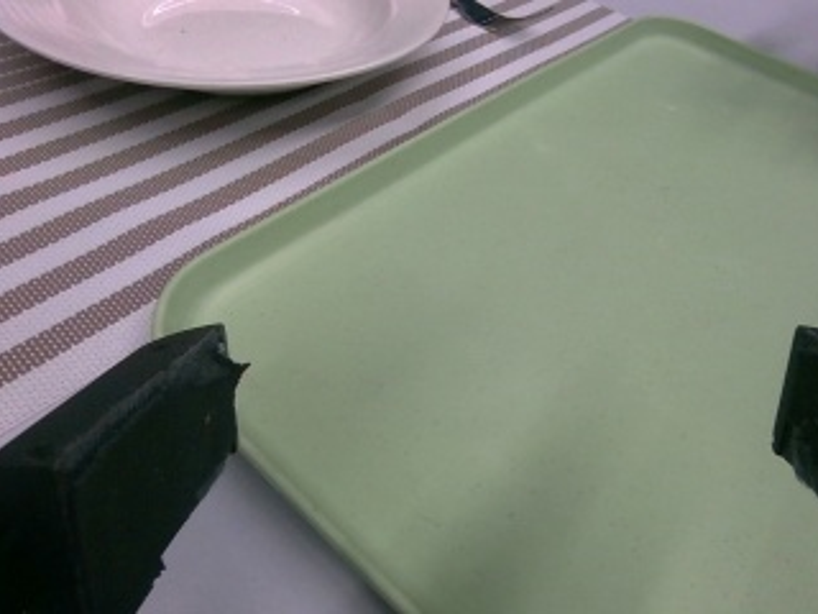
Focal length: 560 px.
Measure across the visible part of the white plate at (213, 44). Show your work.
Physical size: about 15.0 cm
Opposite edges: (26, 46), (417, 46)
Size in pixels = 417 - 26 = 391 px
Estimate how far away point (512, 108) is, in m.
0.279
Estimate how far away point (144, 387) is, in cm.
6.7
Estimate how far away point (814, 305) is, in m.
0.223
